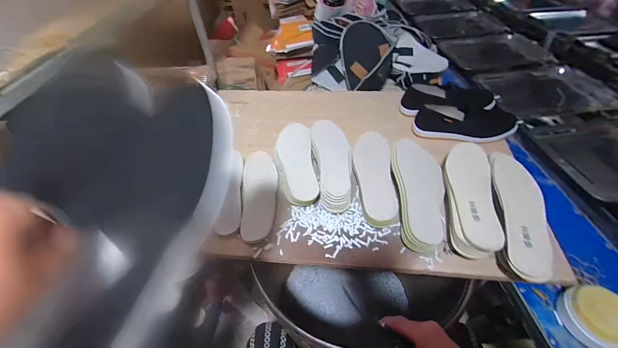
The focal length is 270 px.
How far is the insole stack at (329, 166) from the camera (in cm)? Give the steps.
Opposite edges: (326, 120), (341, 212)
Actual size: about 23.3 cm
Apparent size = sqrt((341 - 326)^2 + (212 - 120)^2) = 93 px
Distance = focal length * actual size / apparent size = 270 * 23.3 / 93 = 67.6 cm
